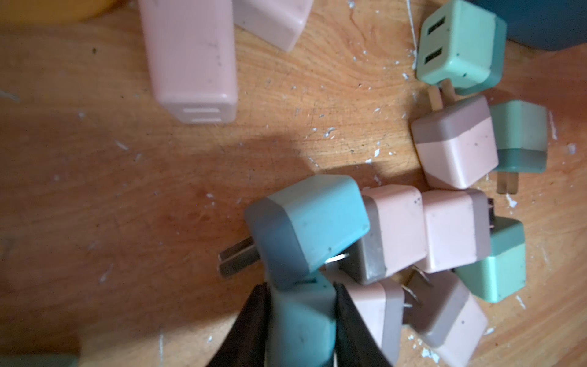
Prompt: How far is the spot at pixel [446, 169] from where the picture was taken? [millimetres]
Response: 128

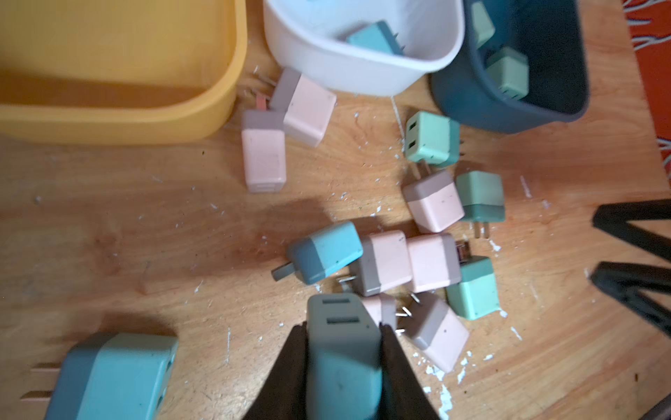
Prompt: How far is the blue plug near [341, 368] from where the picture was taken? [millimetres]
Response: 72

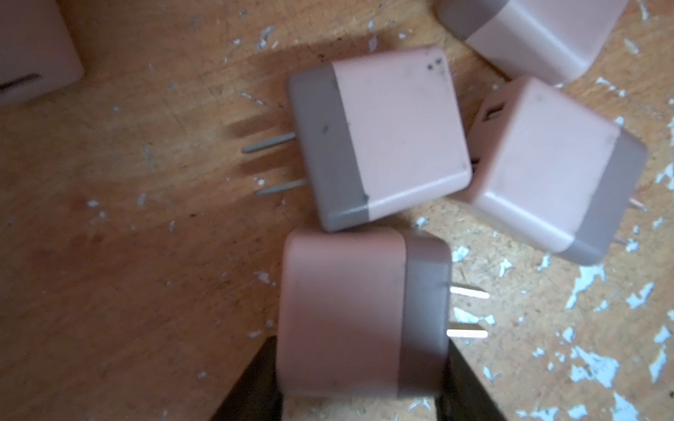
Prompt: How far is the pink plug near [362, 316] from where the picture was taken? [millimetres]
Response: 80

